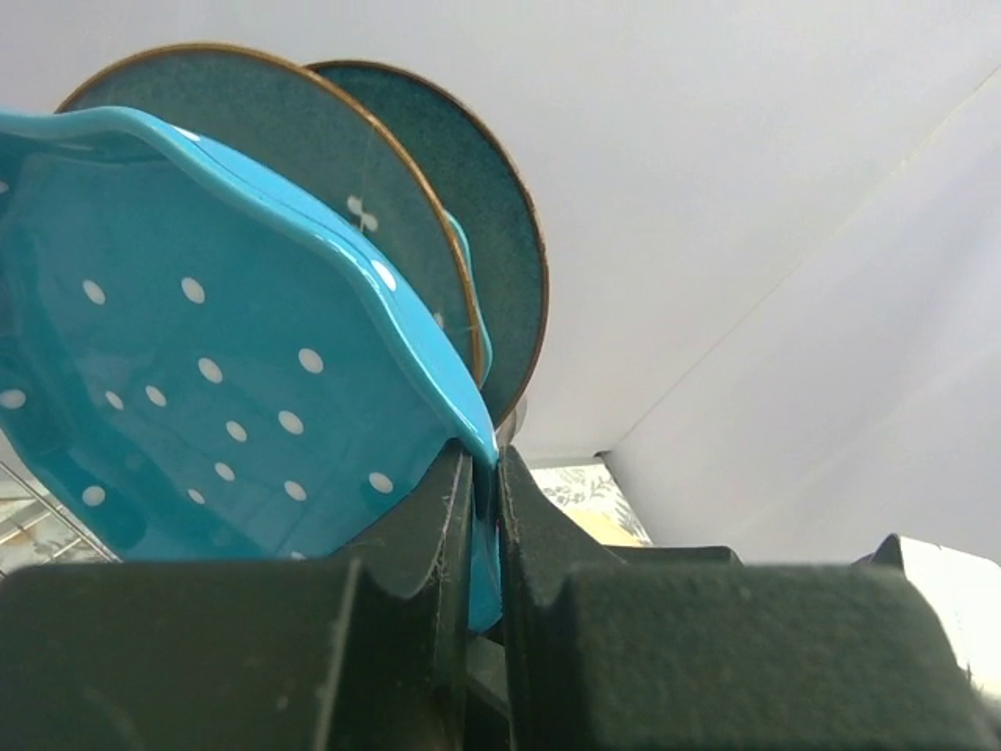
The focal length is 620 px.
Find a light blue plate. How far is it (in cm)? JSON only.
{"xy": [230, 384], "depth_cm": 15.2}
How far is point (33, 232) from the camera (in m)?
0.144
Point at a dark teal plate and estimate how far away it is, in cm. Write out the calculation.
Location: (471, 172)
Endpoints: (385, 67), (537, 358)
Apparent span = √((537 − 385)² + (358 − 67)²) = 328 px
Real span ≈ 15.1 cm
Depth = focal length × real span / apparent span = 620 × 15.1 / 328 = 28.5 cm
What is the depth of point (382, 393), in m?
0.139
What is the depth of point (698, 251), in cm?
78.3
